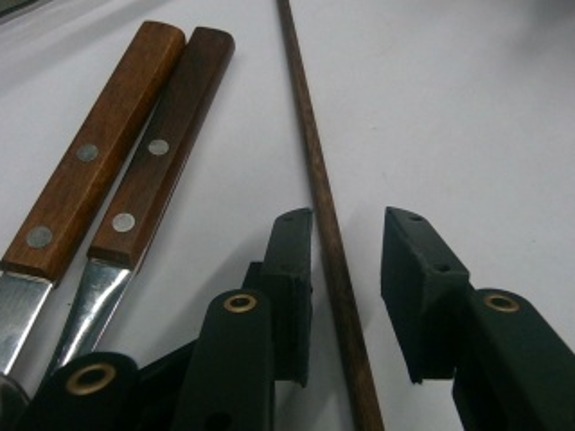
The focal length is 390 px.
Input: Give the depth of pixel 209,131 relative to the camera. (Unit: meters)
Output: 0.140 meters
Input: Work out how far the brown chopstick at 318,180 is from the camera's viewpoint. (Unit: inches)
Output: 5.3 inches
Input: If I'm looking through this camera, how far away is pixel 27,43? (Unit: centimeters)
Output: 15.0 centimeters
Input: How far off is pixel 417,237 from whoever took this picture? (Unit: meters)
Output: 0.082 meters
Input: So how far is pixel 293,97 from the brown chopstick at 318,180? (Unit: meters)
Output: 0.040 meters
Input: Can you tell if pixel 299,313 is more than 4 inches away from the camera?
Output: no
